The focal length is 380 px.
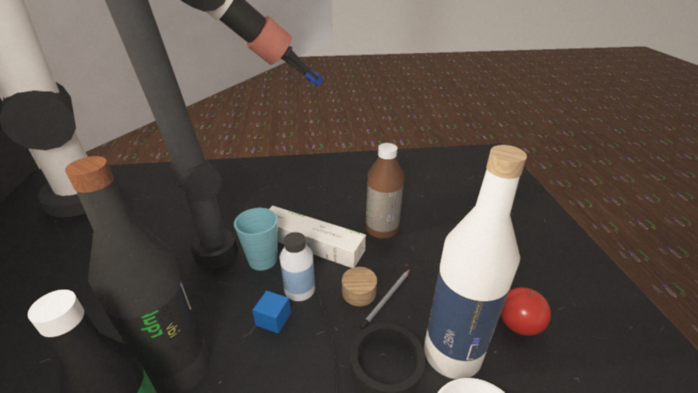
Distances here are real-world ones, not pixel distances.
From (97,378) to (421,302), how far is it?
1.345 feet

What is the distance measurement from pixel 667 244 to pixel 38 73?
2.56 metres

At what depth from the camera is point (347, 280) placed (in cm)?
57.3

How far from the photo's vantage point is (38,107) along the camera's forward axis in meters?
0.63

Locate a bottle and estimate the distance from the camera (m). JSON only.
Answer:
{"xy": [476, 272], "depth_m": 0.374}

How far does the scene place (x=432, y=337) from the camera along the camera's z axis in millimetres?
472

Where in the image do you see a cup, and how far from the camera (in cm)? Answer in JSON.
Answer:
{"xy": [258, 243], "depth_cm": 58.5}

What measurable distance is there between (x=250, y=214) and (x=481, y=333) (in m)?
0.38

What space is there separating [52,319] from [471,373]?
43.8 centimetres

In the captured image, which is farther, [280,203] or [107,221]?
[280,203]

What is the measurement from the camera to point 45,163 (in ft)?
2.28

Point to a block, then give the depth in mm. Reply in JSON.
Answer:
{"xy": [272, 311], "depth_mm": 519}

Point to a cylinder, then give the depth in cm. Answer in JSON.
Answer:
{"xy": [359, 286], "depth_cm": 56.3}

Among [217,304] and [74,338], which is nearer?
[74,338]

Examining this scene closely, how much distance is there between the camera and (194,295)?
0.59 meters

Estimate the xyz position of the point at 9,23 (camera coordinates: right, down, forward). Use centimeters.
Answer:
(-51.0, -25.9, 57.6)

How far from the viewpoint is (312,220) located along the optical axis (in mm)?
675

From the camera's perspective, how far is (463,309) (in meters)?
0.41

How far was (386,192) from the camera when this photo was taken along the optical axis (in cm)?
63.5

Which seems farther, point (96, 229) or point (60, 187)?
point (60, 187)

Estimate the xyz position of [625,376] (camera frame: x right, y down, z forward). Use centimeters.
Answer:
(34.9, 22.7, 48.5)
